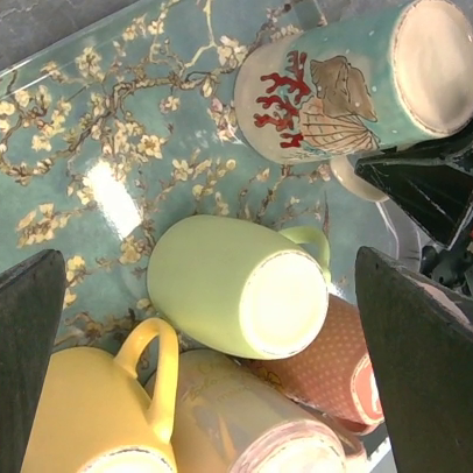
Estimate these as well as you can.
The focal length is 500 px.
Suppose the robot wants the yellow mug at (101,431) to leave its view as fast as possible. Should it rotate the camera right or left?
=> Right.
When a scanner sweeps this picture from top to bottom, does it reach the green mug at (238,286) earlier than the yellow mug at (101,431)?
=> Yes.
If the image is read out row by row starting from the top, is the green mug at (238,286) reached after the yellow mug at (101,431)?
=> No.
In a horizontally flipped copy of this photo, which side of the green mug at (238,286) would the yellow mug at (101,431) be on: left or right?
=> Right.
